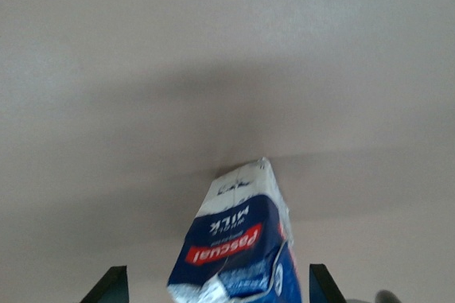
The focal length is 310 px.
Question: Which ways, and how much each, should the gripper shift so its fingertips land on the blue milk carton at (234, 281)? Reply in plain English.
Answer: Should be 0.8 cm to the right, 1.4 cm down and 1.3 cm forward.

